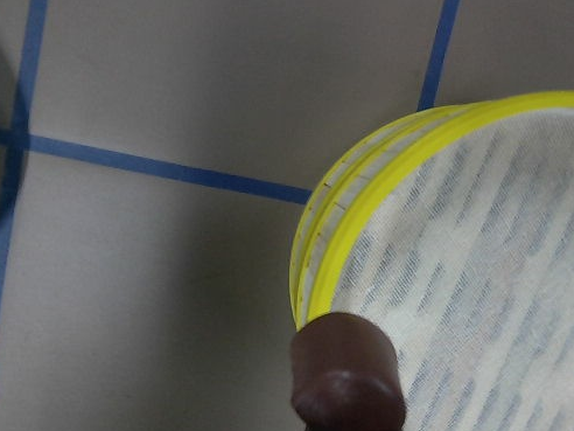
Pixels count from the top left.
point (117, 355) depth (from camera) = 35.4 cm.
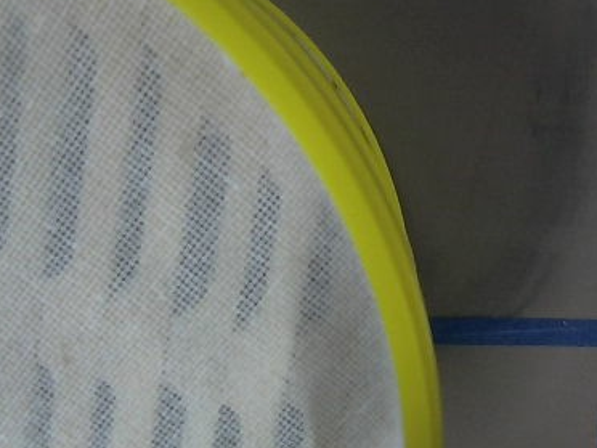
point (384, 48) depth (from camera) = 23.0 cm.
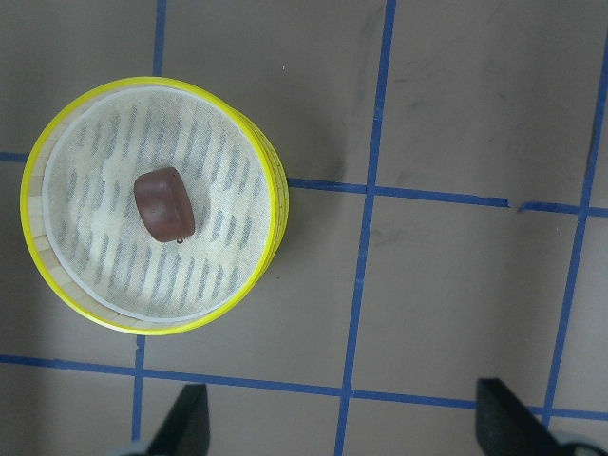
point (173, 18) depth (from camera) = 46.4 cm.
